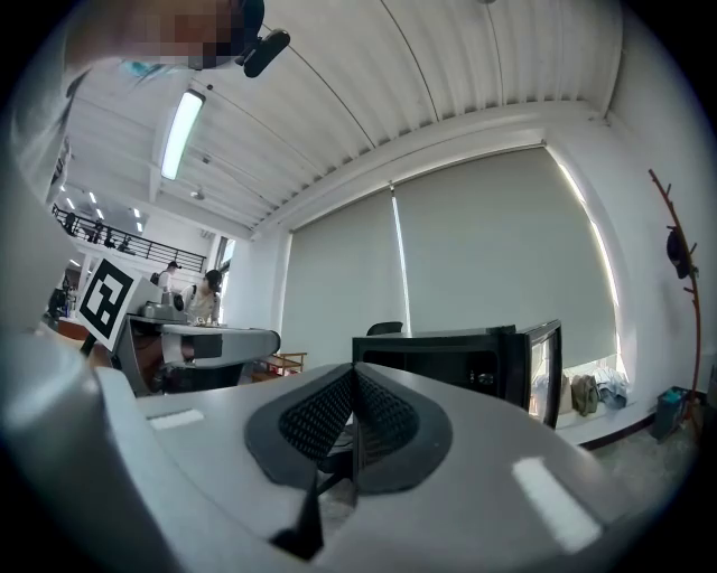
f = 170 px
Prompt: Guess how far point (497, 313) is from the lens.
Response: 0.99 metres

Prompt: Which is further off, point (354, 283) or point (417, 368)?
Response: Point (354, 283)

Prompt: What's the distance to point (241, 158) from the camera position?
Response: 1.43 metres

